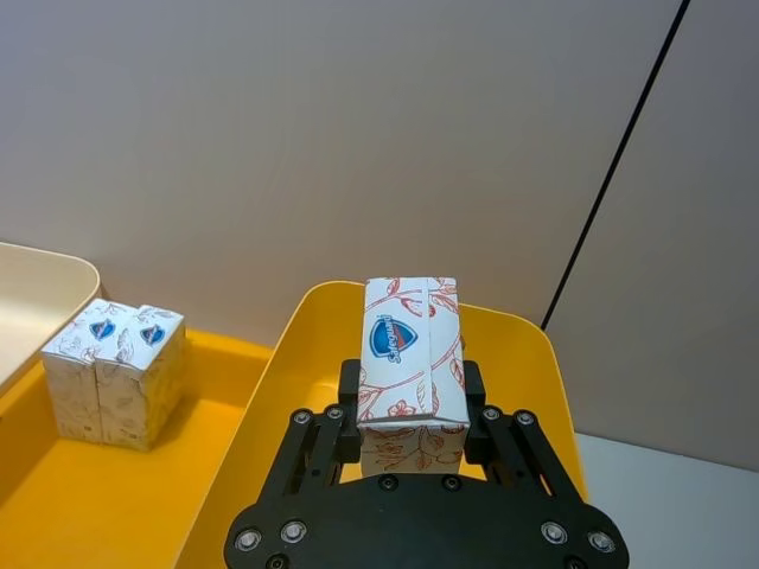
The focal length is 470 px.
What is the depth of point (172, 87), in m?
0.325
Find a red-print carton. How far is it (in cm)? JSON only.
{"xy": [412, 397], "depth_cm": 14.7}
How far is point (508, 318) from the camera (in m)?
0.386
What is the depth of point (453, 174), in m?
0.328
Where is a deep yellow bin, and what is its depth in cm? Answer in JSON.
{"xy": [512, 352], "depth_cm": 39.7}
